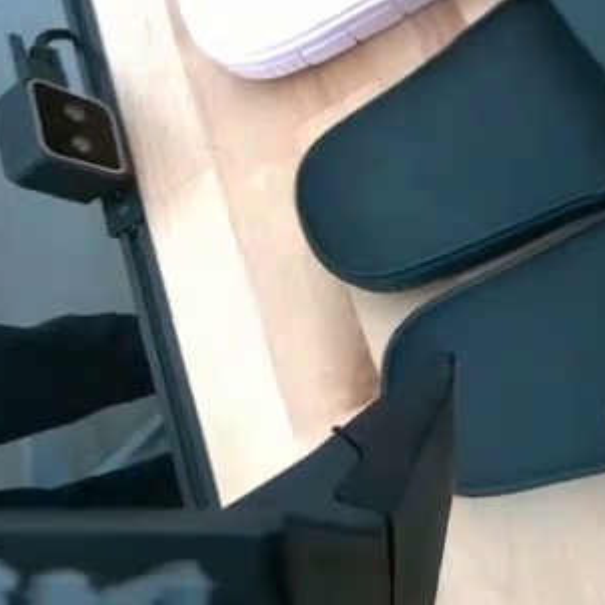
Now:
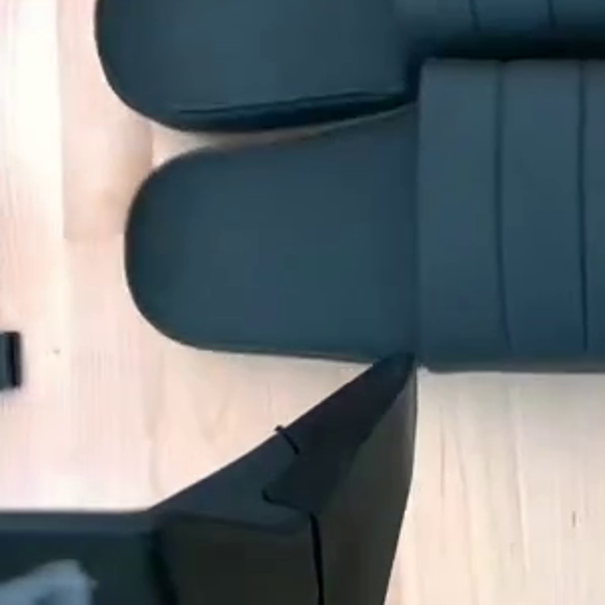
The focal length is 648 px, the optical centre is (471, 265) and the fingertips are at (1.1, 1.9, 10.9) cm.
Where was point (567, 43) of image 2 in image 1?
out of view
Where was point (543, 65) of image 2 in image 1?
out of view
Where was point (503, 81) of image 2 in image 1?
out of view
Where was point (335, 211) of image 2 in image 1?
[598, 312]
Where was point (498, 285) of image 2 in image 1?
out of view
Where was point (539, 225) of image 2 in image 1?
out of view
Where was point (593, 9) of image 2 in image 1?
out of view
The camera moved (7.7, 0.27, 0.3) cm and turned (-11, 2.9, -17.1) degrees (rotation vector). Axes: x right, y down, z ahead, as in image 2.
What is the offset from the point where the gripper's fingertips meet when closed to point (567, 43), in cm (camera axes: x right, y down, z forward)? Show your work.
Same point in image 1: out of view, so can't triangulate
Depth by eye ≈ 18.9 cm
Right of the camera = (x - centre x) · depth / focal length = (567 - 471) · 18.9 / 648 = 2.8 cm
Down from the camera = (y - centre y) · depth / focal length = (43 - 265) · 18.9 / 648 = -6.5 cm
From the fingertips = (right, down, depth) - fingertips = (2.8, -6.5, 18.9) - (1.1, 1.9, 10.9) = (1.7, -8.4, 8.0) cm
Between the fingers? no
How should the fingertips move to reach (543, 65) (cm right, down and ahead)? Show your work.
Same point in image 1: out of view, so can't triangulate
Depth by eye ≈ 18.4 cm
Right of the camera = (x - centre x) · depth / focal length = (543 - 471) · 18.4 / 648 = 2.0 cm
Down from the camera = (y - centre y) · depth / focal length = (65 - 265) · 18.4 / 648 = -5.7 cm
From the fingertips = (right, down, depth) - fingertips = (2.0, -5.7, 18.4) - (1.1, 1.9, 10.9) = (0.9, -7.6, 7.5) cm
Between the fingers? no
